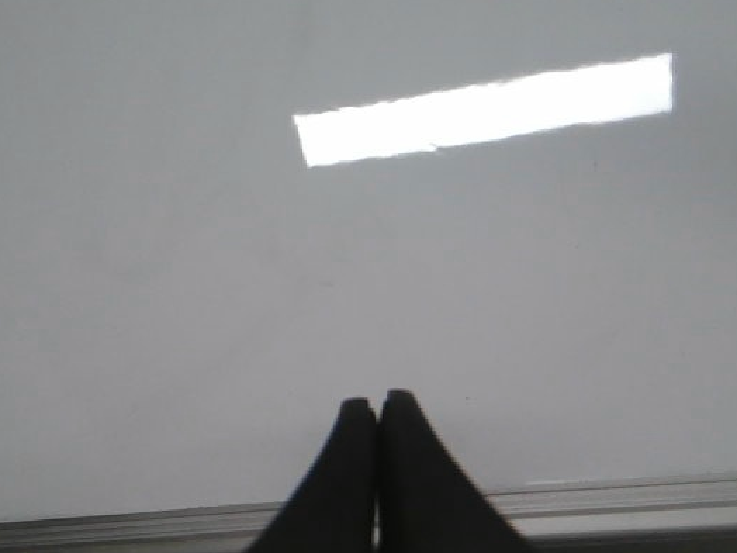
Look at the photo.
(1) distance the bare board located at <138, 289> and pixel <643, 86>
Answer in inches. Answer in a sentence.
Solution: I'd say 9.3 inches.
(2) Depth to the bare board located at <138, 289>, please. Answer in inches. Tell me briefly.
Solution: 12.0 inches.
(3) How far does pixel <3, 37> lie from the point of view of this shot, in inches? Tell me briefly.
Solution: About 13.5 inches from the camera.
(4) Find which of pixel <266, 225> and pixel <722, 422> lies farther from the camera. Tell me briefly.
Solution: pixel <266, 225>
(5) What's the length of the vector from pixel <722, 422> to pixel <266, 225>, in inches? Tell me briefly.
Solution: Somewhere around 7.8 inches.
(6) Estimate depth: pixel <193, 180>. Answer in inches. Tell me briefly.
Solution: Maybe 12.3 inches.
